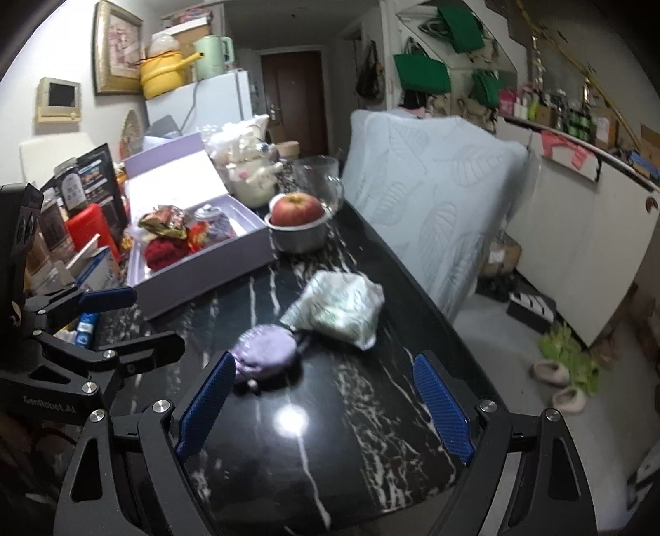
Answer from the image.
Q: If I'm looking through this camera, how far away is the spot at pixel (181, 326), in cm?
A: 29 cm
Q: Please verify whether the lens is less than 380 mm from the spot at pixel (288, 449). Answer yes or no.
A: Yes
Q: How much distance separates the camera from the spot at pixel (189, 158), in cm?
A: 54 cm
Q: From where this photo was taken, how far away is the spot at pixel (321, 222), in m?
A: 0.35 m
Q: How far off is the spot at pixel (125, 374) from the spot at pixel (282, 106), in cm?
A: 412 cm
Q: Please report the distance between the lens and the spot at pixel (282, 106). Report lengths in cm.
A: 315 cm
